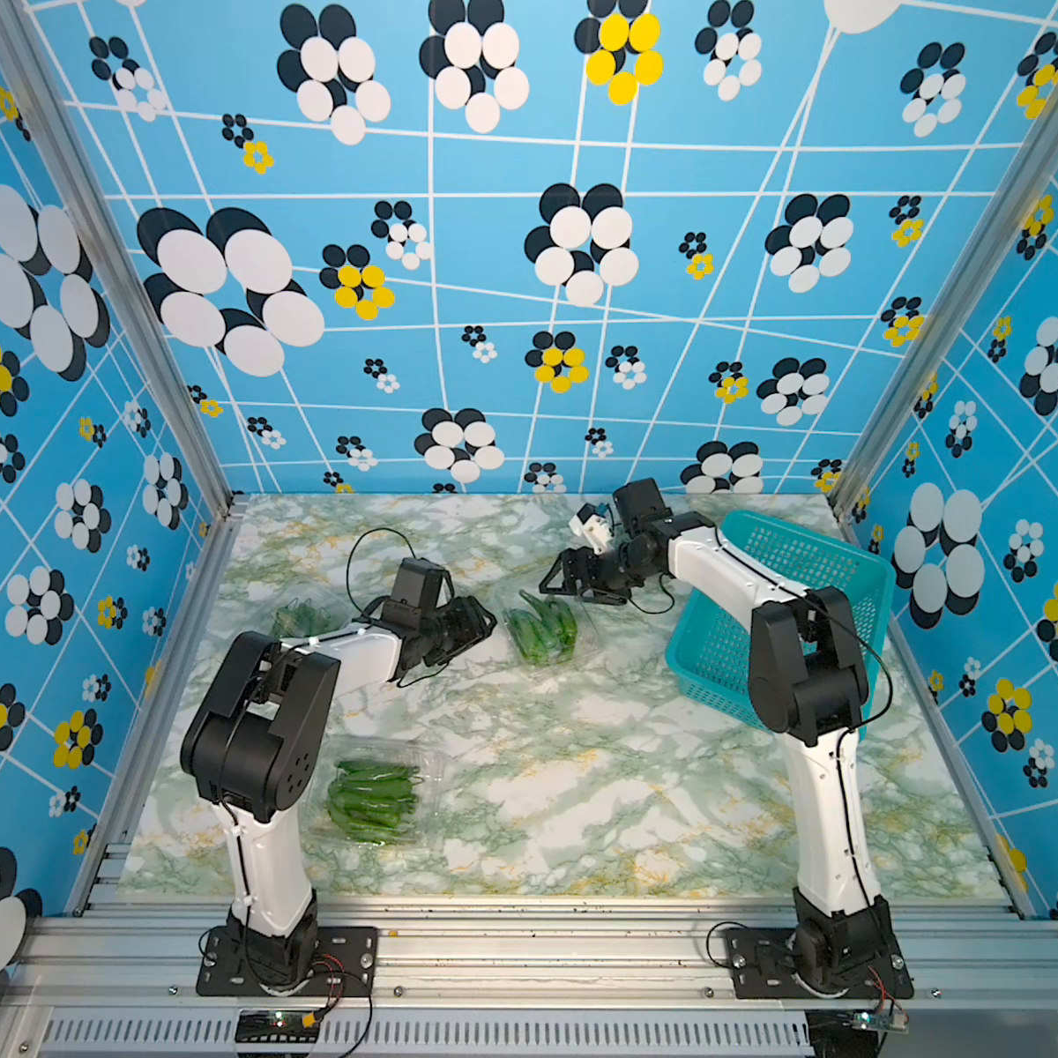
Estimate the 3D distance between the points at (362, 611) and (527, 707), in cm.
31.1
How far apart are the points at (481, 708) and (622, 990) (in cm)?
38.5
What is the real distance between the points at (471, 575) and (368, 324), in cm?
43.6
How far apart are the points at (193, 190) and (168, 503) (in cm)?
48.5
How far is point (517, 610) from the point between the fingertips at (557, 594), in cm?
7.2
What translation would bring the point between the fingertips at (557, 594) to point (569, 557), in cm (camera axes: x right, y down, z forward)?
0.8, -5.8, -8.2
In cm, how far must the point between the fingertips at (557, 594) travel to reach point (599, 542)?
11.2
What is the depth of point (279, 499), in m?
1.235
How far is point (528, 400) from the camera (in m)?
1.112
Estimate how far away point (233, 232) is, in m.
0.889
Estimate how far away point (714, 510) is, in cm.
123.3
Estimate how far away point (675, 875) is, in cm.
81.8
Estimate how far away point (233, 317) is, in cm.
101.2
